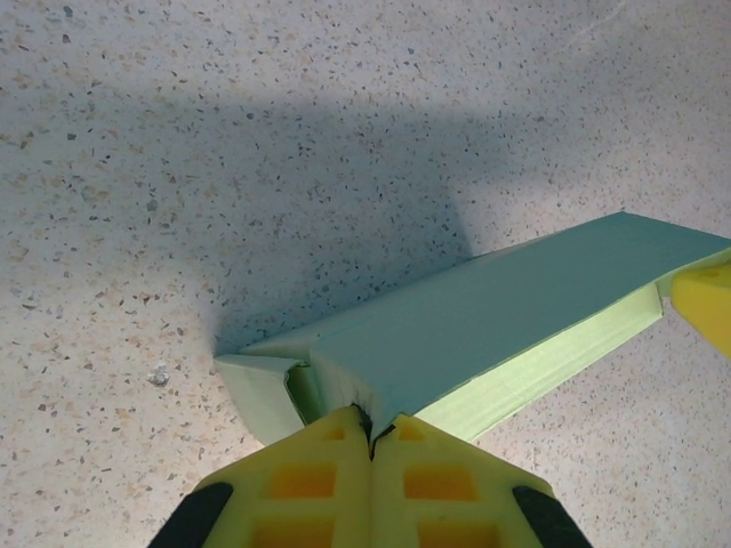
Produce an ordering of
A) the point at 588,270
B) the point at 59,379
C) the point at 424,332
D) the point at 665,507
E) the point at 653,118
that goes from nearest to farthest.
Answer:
the point at 424,332, the point at 588,270, the point at 59,379, the point at 665,507, the point at 653,118

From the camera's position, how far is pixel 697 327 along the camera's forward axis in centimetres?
16.0

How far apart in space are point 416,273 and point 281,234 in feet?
0.26

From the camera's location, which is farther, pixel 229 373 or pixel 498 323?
pixel 229 373

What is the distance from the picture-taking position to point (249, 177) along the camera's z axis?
208 mm

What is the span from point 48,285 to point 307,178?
0.390 ft

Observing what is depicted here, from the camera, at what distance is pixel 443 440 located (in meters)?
0.08

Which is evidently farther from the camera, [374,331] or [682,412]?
[682,412]

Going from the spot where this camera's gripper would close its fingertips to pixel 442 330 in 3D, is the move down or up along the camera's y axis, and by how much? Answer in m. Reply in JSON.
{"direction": "up", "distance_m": 0.019}

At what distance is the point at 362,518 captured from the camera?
57 millimetres

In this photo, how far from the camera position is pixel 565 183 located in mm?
314

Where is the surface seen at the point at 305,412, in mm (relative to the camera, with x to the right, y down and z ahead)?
(-18, 42, 133)

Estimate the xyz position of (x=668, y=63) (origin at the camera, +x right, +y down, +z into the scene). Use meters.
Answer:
(0.275, -0.190, 0.398)

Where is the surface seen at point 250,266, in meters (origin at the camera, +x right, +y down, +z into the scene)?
(-0.053, -0.003, 0.204)

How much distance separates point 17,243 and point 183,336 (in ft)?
0.23

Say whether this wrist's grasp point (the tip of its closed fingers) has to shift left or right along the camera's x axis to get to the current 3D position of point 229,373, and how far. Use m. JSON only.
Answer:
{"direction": "left", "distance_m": 0.057}

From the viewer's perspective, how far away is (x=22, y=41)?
171mm

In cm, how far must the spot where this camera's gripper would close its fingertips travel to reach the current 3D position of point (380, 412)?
0.6

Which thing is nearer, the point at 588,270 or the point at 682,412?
the point at 588,270

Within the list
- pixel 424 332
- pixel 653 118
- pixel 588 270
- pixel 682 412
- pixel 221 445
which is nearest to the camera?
pixel 424 332

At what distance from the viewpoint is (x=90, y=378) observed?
0.17 metres

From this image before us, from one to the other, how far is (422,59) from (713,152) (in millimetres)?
337

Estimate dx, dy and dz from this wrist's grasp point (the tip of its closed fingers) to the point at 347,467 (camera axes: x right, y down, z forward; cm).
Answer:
(-0.4, -0.5, -2.6)

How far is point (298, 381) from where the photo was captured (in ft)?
0.42

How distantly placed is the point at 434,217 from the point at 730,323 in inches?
5.73

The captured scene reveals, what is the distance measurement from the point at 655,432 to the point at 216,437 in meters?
0.32

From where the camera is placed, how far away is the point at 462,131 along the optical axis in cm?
27.3
